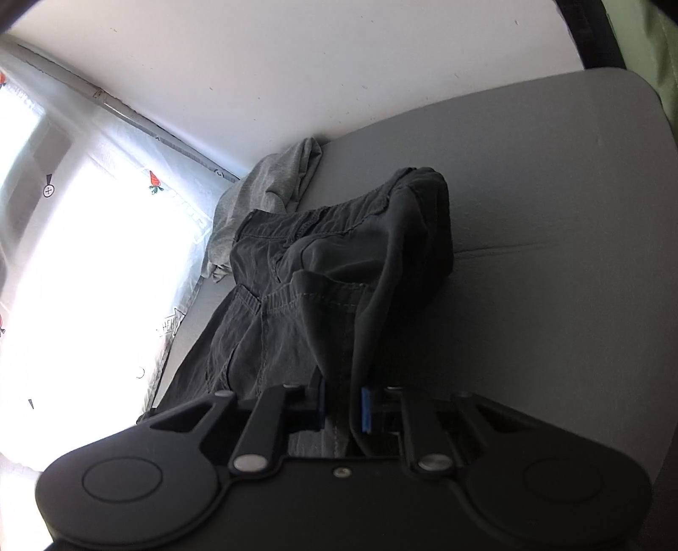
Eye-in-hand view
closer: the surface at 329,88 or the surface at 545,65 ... The surface at 545,65
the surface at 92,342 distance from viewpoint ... 505 mm
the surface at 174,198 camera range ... 584 mm
